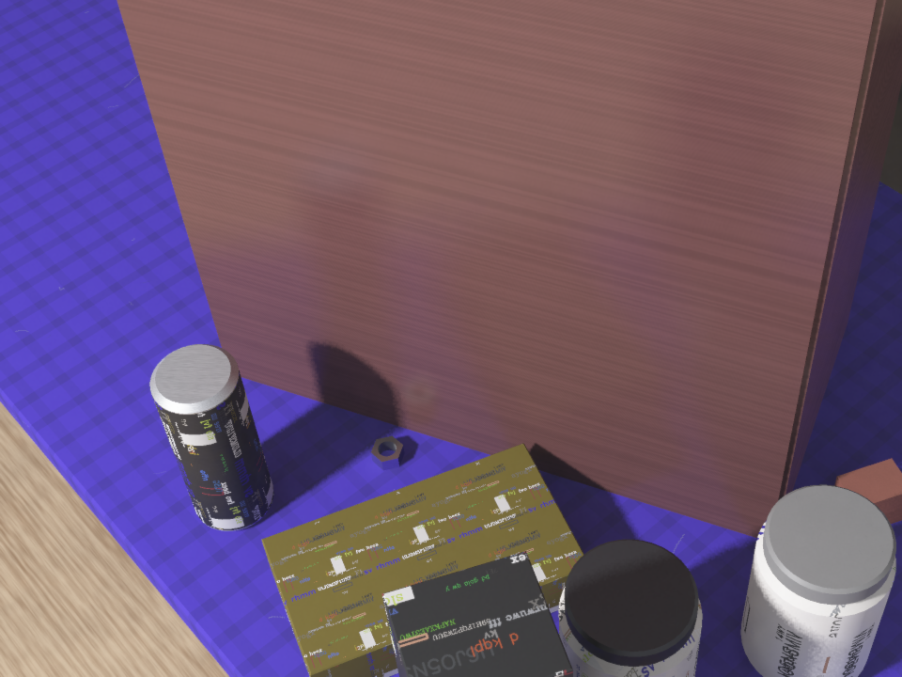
depth at the box seen at column 409, row 549: 84.5 cm.
the can seen at column 213, row 435 distance to camera: 82.7 cm.
deeper object, the spot at pixel column 182, row 180 vs the spot at pixel column 408, row 597: The spot at pixel column 182, row 180.
